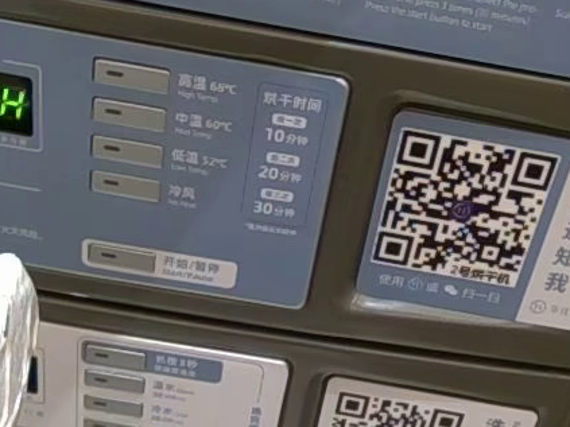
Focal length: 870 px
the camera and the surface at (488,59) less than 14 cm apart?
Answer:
Nope.
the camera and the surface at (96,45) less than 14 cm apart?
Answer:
Nope.
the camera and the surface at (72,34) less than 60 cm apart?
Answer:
Yep.
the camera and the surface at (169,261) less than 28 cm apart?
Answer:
Nope.
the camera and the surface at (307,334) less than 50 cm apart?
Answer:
Yep.
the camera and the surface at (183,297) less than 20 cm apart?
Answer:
Nope.
